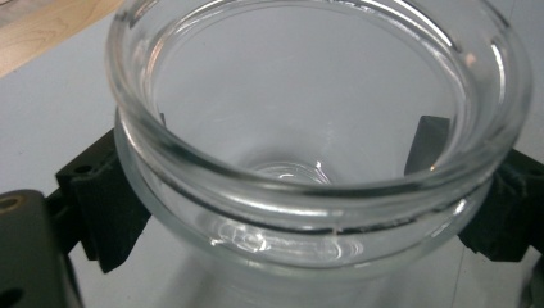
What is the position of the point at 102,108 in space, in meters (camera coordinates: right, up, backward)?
(-0.111, 0.030, -0.180)

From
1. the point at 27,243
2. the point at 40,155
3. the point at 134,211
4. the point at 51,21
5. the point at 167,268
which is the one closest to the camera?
the point at 27,243

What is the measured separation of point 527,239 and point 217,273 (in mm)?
107

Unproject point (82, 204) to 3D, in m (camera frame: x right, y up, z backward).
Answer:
(-0.045, -0.012, -0.066)

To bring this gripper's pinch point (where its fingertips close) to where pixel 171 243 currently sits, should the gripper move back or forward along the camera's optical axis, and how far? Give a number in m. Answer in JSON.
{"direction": "forward", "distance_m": 0.026}

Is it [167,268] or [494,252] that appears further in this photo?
[167,268]

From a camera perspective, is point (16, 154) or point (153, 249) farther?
point (16, 154)

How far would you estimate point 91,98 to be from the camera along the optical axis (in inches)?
7.26

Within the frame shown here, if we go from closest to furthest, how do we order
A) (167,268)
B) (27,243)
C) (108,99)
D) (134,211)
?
(27,243) < (134,211) < (167,268) < (108,99)

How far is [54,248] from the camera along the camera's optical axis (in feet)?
0.179

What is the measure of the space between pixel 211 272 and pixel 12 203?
78 mm

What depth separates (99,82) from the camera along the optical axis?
19.3 centimetres

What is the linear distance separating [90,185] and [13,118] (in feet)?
0.536

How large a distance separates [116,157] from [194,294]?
0.078 m

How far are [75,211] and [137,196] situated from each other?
0.047 feet

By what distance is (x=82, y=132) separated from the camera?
0.169m

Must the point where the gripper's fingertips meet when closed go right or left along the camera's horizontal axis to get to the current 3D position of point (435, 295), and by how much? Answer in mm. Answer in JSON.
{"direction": "right", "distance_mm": 68}

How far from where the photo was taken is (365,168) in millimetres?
151

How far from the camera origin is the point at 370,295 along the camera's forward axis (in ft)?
0.401

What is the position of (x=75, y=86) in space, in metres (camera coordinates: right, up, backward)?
(-0.136, 0.047, -0.190)

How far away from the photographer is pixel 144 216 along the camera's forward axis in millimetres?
80

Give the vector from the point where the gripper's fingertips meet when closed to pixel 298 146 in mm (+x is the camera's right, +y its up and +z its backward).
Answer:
(10, 0, -55)

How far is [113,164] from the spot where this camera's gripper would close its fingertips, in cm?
5.9

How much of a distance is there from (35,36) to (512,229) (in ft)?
1.149

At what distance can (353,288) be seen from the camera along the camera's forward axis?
0.111 m

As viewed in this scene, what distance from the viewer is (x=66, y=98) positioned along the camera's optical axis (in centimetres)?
18.4
